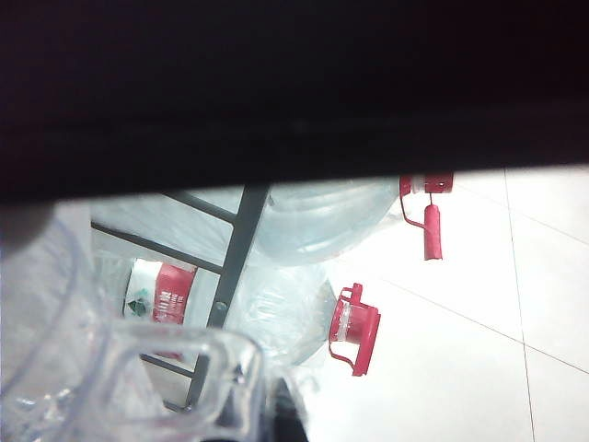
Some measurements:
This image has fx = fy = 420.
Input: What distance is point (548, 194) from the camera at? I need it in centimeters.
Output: 171.0 cm.
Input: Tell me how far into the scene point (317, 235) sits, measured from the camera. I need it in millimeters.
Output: 435 mm.
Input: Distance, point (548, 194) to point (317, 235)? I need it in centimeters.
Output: 161.9 cm.
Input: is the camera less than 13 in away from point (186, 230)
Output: No.
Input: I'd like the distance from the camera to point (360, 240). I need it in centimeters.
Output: 47.7 cm.
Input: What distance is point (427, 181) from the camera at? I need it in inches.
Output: 17.7 in.
